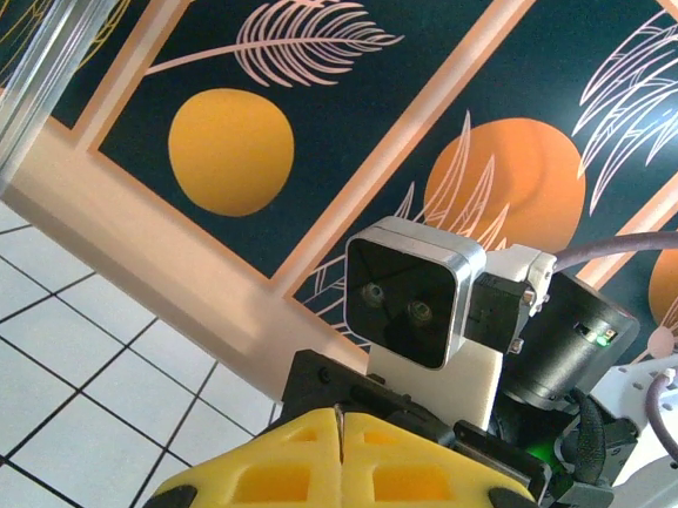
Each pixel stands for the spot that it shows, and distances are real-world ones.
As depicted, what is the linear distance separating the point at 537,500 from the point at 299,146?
56.8 centimetres

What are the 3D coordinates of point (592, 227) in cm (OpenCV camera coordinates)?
(36.7, -3.9, 67.4)

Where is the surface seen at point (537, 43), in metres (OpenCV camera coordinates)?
(0.260, -0.276, 0.617)

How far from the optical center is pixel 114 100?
25.25 inches

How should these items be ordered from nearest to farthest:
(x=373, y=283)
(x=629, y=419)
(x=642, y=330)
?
(x=373, y=283) → (x=629, y=419) → (x=642, y=330)

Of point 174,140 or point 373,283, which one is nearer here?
point 373,283

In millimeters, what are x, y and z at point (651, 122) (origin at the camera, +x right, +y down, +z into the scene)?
(425, -179, 639)

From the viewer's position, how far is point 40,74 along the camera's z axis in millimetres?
609

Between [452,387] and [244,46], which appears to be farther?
[244,46]

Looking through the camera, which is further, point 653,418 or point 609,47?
point 609,47

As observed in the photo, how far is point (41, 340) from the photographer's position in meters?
0.450

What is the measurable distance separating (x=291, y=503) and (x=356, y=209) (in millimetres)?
623

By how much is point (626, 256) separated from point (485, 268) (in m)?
0.650

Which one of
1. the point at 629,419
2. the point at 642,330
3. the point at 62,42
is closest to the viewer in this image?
the point at 629,419

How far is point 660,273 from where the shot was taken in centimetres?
69.0

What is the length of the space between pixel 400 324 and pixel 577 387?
0.426 ft

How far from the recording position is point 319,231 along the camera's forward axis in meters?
0.683

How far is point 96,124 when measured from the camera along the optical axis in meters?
0.649

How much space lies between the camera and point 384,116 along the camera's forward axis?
2.110 ft

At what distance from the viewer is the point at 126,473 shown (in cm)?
39.5

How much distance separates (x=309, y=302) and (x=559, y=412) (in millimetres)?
491

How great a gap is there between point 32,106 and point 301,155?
37.1cm

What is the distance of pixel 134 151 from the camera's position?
2.158 feet
